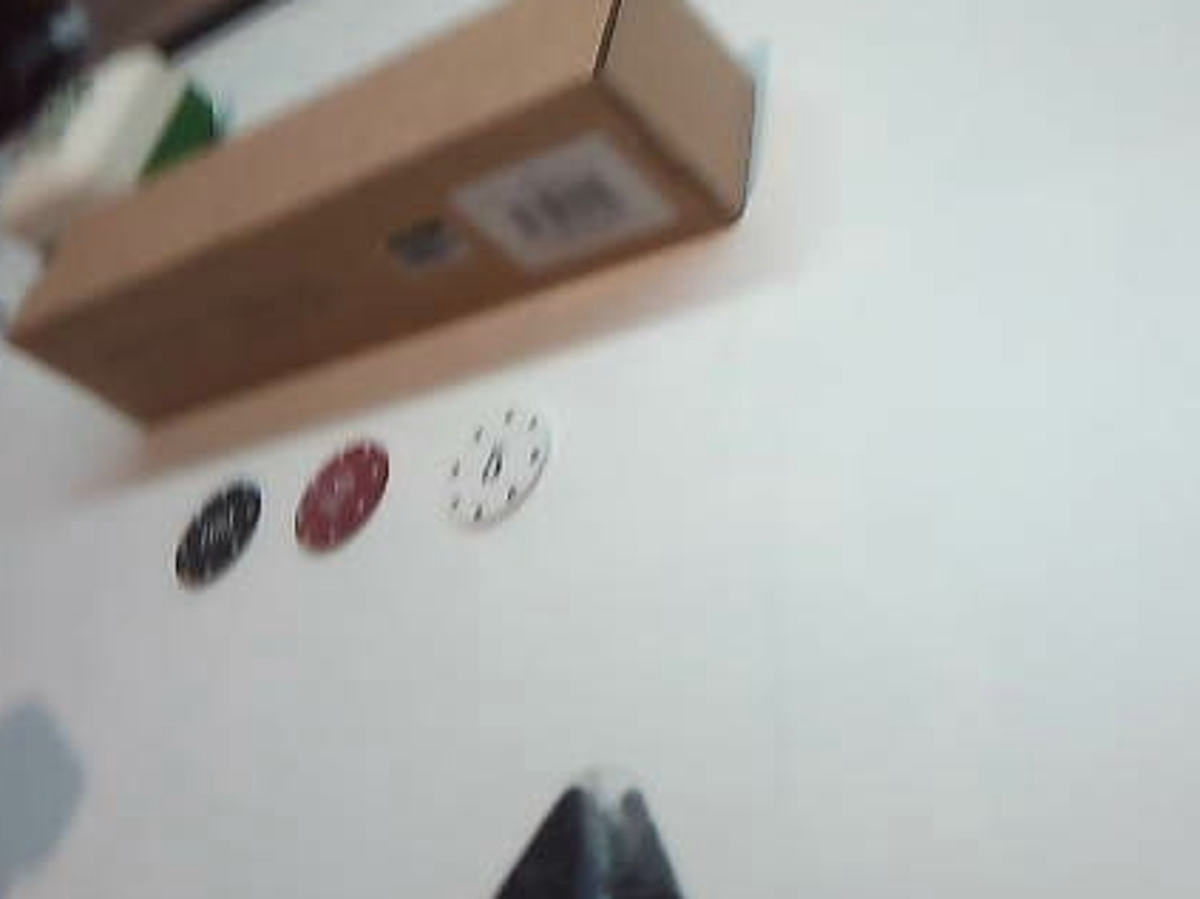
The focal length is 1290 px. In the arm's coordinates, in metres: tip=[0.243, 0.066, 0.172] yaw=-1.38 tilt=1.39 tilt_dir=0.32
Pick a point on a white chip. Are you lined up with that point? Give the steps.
White chip: at (500, 469)
Where the gripper would land if lowered straight down: below the picture
Error right in the picture ~ -0.164 m
Error up in the picture ~ 0.188 m
Picture right, in the arm's axes = (cos(yaw), sin(yaw)) = (cos(-1.38), sin(-1.38)) = (0.190, -0.982)
Picture up, in the arm's axes = (-sin(yaw), cos(yaw)) = (0.982, 0.190)
Move = error right * picture right + error up * picture up = -0.164 * (0.190, -0.982) + 0.188 * (0.982, 0.190) = (0.153, 0.197) m
Target = tip + move = (0.243, 0.066) + (0.153, 0.197) = (0.396, 0.263) m
Distance to move = sqrt(0.153**2 + 0.197**2) = 0.249 m
Lined up (within 0.02 m)? 0.249 >= 0.02, so no
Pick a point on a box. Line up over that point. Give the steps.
Box: at (370, 222)
Where the gripper would land if lowered straight down: below the picture
Error right in the picture ~ -0.185 m
Error up in the picture ~ 0.258 m
Picture right, in the arm's axes = (cos(yaw), sin(yaw)) = (cos(-1.38), sin(-1.38)) = (0.190, -0.982)
Picture up, in the arm's axes = (-sin(yaw), cos(yaw)) = (0.982, 0.190)
Move = error right * picture right + error up * picture up = -0.185 * (0.190, -0.982) + 0.258 * (0.982, 0.190) = (0.218, 0.231) m
Target = tip + move = (0.243, 0.066) + (0.218, 0.231) = (0.461, 0.297) m
Distance to move = sqrt(0.218**2 + 0.231**2) = 0.318 m
Lined up already (within 0.02 m)? 0.318 >= 0.02, so no
